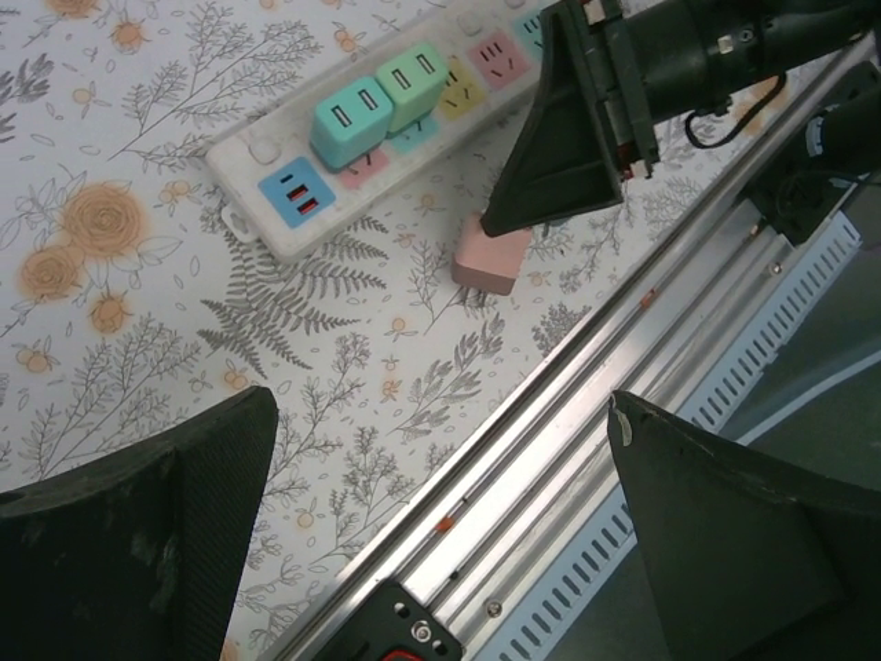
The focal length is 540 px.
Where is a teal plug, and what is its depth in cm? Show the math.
Pixel: (351, 117)
Opposite edges: (312, 148), (389, 98)
Apparent size = sqrt((389 - 312)**2 + (148 - 98)**2) = 92 px
Actual size ~ 5.3 cm
Distance from the camera = focal length * actual size / apparent size = 540 * 5.3 / 92 = 31.1 cm
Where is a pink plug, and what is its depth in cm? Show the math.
Pixel: (492, 259)
Opposite edges: (457, 246), (521, 264)
Apparent size = sqrt((521 - 457)**2 + (264 - 246)**2) = 66 px
Actual size ~ 4.3 cm
Distance from the camera = focal length * actual size / apparent size = 540 * 4.3 / 66 = 35.2 cm
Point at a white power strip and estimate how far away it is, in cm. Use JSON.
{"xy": [262, 193], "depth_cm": 31.5}
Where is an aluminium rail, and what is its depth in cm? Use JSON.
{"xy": [592, 400], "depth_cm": 39.3}
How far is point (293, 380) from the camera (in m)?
0.339
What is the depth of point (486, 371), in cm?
37.3
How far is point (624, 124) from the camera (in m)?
0.274
